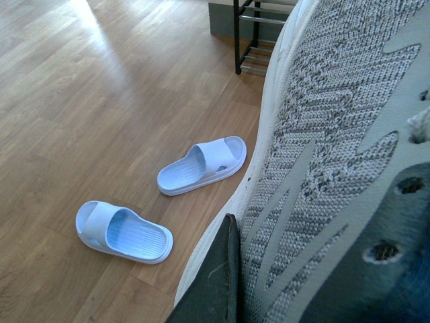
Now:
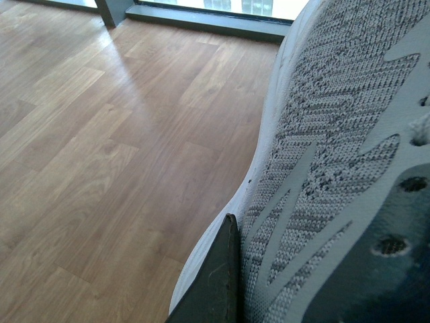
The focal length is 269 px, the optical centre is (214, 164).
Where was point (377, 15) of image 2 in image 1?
moved
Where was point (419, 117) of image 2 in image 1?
on the gripper
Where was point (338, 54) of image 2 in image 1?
moved
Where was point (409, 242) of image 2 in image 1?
on the gripper
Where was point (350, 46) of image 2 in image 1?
moved
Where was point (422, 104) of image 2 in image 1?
on the gripper
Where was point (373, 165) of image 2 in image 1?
on the gripper
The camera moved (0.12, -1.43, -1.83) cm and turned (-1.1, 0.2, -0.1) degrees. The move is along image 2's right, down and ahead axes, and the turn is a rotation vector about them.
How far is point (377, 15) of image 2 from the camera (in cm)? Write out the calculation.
Match in image 1: it moved, so can't triangulate
Depth by eye ≈ 9.6 cm
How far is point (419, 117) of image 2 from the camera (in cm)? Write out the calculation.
Match in image 1: it moves with the camera, so can't triangulate
Depth by eye ≈ 6.4 cm
